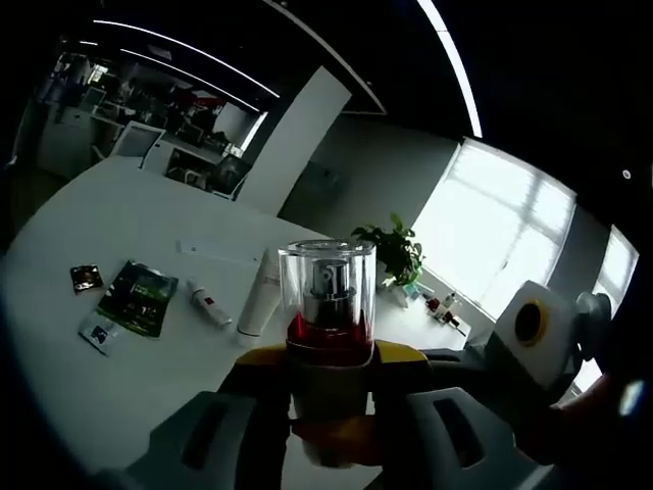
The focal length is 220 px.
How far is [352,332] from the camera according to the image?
0.085m

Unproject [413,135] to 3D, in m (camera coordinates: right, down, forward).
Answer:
(1.227, -1.621, 2.735)

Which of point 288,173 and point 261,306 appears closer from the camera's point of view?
point 261,306

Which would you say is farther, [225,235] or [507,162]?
[507,162]

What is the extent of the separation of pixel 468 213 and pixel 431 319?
166.8 cm

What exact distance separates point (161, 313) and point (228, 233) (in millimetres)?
455

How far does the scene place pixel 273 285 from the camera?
288 mm

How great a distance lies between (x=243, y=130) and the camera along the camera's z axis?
4.681 metres

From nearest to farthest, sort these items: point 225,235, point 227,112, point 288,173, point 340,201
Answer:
point 225,235 < point 288,173 < point 340,201 < point 227,112

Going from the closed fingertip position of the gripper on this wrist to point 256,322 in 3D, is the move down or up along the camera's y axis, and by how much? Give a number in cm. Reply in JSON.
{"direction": "down", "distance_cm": 6.8}

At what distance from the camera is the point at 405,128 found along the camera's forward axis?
2.841 meters

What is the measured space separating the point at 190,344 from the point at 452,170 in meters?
2.935

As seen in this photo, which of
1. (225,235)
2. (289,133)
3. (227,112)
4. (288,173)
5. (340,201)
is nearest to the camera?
(225,235)

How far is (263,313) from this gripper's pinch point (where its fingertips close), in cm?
20.8

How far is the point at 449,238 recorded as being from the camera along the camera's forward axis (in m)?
2.227

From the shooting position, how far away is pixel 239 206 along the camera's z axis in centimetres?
101.5

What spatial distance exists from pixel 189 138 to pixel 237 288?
3.425 metres

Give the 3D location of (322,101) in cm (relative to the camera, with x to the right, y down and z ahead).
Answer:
(-11.5, -205.5, 260.9)

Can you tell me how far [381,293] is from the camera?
3.282 ft

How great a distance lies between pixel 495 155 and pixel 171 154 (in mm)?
3716

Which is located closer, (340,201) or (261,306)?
(261,306)

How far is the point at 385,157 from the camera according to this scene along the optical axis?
296.5 cm

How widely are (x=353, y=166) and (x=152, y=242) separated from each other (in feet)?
10.720

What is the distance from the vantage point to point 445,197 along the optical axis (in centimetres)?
233.9

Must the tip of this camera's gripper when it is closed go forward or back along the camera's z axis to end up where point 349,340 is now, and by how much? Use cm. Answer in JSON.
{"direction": "back", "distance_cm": 4.1}

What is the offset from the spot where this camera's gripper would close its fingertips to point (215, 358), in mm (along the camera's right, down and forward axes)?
(-168, 119, 130)

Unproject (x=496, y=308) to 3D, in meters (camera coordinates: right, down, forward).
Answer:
(1.734, 0.672, 1.694)
